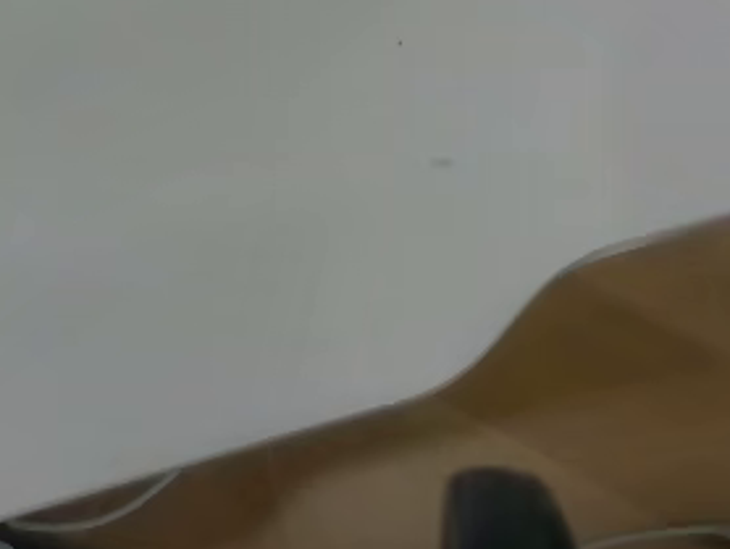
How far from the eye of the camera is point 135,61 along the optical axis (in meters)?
0.444

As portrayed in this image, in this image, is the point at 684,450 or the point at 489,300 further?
the point at 684,450

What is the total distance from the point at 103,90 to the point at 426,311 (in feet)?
0.355

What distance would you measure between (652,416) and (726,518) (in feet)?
0.273

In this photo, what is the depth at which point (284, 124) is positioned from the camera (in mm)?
444

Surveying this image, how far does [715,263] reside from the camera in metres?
1.186

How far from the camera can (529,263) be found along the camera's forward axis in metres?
0.442

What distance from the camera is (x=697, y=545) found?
3.720 feet

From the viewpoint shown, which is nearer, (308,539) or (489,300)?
(489,300)

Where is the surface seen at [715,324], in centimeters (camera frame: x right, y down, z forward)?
(24.9, 3.5, 117.7)

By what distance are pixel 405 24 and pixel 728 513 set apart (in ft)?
2.514

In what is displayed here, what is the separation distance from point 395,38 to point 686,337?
29.96 inches

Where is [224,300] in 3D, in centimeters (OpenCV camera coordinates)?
(-3.8, 0.7, 43.4)

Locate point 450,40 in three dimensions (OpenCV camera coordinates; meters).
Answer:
(0.024, -0.066, 0.452)

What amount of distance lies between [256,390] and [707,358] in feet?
2.575

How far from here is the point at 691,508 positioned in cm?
113.9

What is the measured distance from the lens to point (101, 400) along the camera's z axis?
16.78 inches

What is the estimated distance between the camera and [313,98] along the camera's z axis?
446 millimetres

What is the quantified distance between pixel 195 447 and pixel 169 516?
66.5cm

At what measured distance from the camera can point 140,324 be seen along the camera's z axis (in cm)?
43.1

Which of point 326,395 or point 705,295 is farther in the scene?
point 705,295
